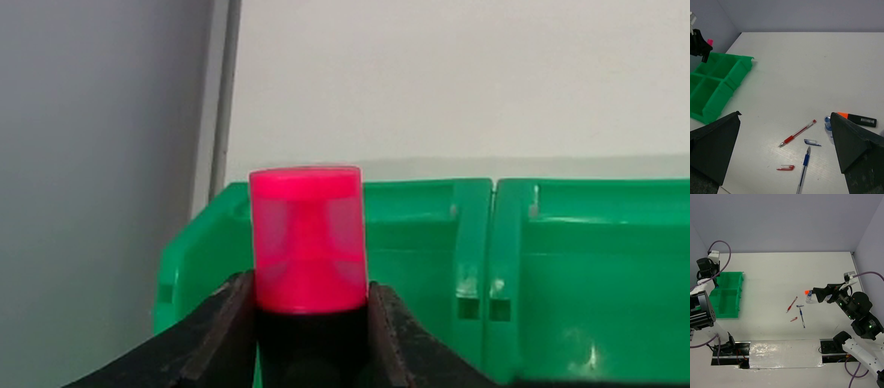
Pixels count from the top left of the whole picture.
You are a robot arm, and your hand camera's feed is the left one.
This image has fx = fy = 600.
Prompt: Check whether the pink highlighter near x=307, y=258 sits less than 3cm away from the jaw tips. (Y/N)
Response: Y

